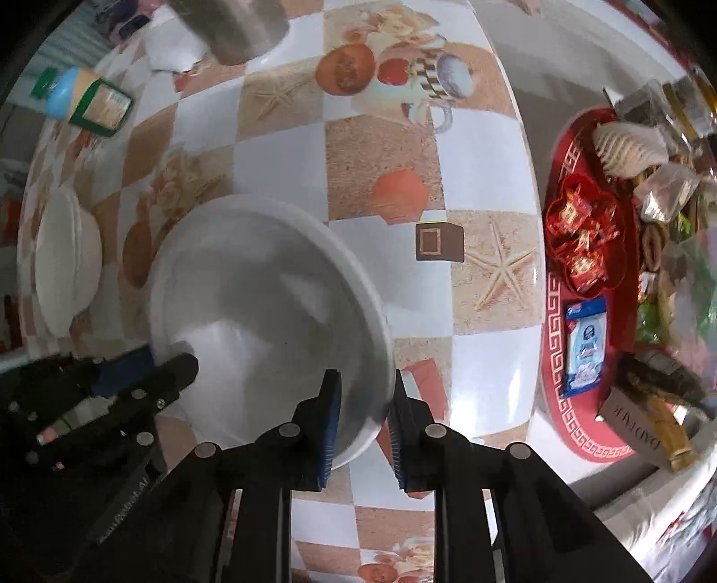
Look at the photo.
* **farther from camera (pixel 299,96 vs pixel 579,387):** pixel 579,387
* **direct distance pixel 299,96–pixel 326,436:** 0.186 meters
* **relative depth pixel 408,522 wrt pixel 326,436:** 0.084 meters
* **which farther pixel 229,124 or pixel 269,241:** pixel 229,124
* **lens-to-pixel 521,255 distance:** 0.132 meters
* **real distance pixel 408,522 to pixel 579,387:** 0.348 meters
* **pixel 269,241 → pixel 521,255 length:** 0.130 meters
